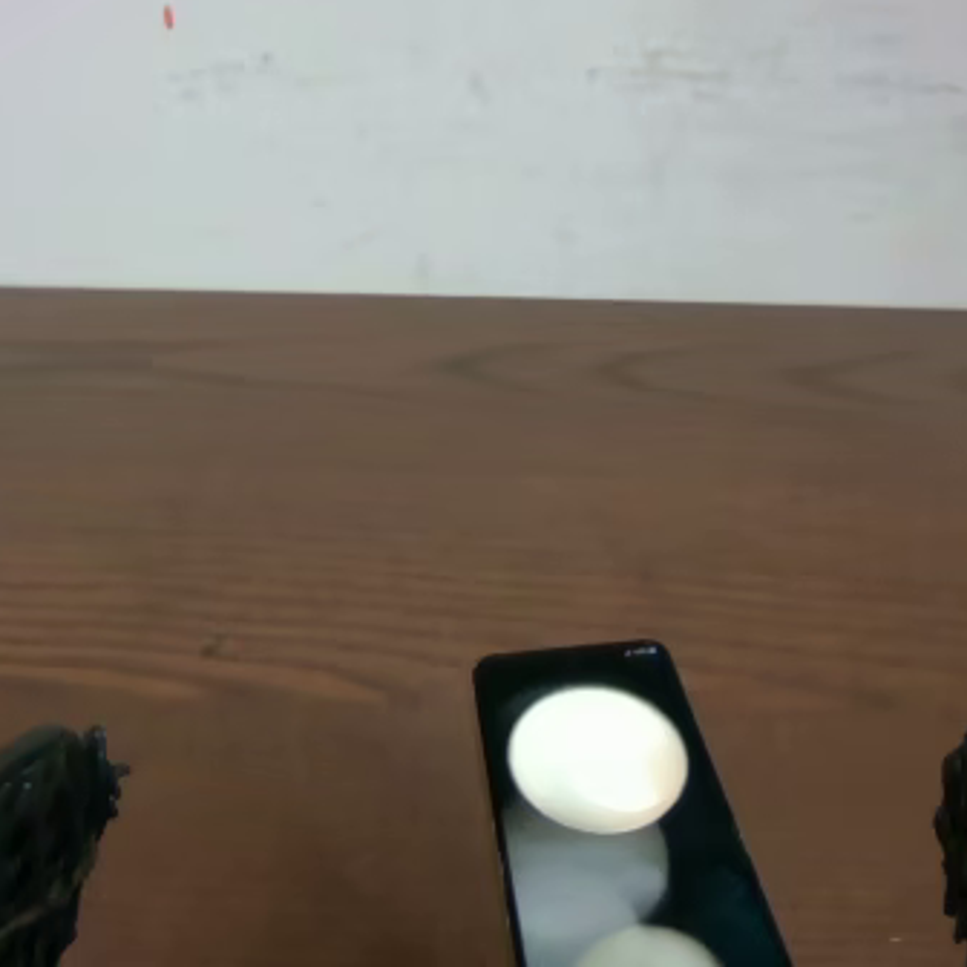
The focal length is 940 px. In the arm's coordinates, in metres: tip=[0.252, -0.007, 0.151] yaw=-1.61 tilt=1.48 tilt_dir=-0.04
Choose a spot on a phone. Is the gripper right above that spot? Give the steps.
Phone: pixel (631, 890)
Spot straight below the gripper: below the image
Error right in the image ≈ 0.032 m
Error up in the image ≈ 0.091 m
Image right, in the arm's axes = (cos(yaw), sin(yaw)) = (cos(-1.61), sin(-1.61)) = (-0.039, -0.999)
Image up, in the arm's axes = (-sin(yaw), cos(yaw)) = (0.999, -0.039)
Move = error right · image right + error up · image up = 0.032 · (-0.039, -0.999) + 0.091 · (0.999, -0.039) = (0.090, -0.036) m
New position = tip + move = (0.252, -0.007) + (0.090, -0.036) = (0.342, -0.043) m
Length of the move = √(0.090² + (-0.036)²) = 0.097 m
Lined up (within 0.02 m)? 0.097 ≥ 0.02, so no
